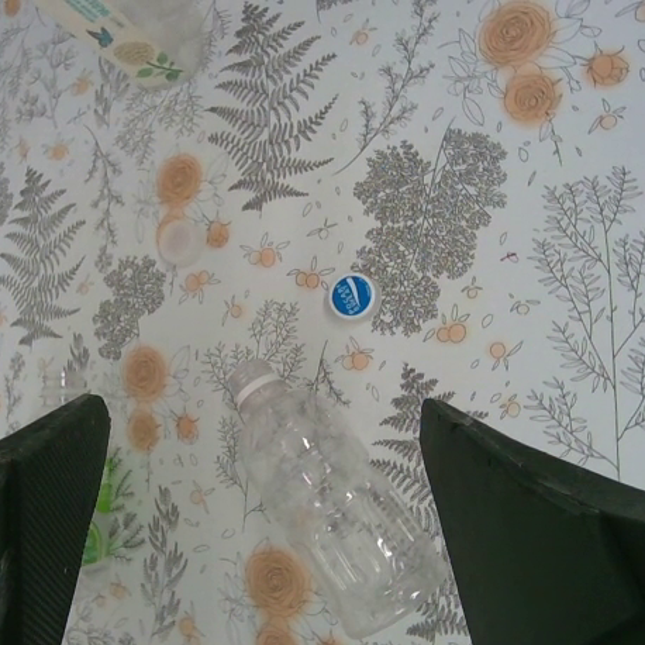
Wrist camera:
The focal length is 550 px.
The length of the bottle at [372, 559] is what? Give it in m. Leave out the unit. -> 0.181
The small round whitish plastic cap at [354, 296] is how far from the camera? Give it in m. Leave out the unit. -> 0.334
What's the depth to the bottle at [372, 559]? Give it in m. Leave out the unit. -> 0.331
